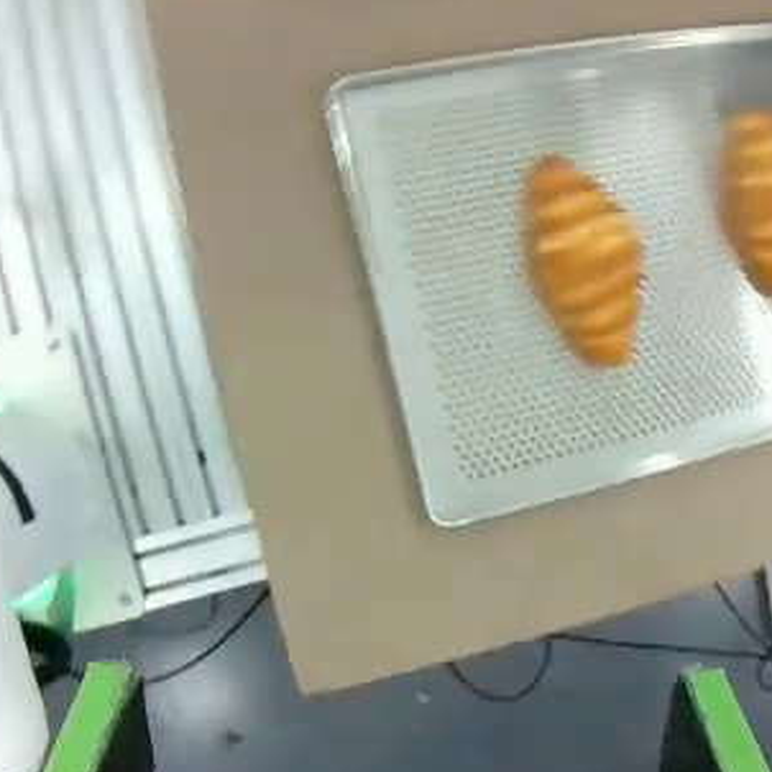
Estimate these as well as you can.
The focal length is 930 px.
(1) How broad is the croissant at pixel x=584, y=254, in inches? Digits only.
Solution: 2.9
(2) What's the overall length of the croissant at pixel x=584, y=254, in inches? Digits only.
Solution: 4.8
